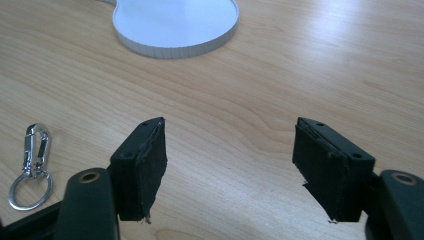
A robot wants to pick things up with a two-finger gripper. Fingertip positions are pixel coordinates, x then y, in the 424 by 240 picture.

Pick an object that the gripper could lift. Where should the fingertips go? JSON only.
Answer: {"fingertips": [[19, 152], [61, 153]]}

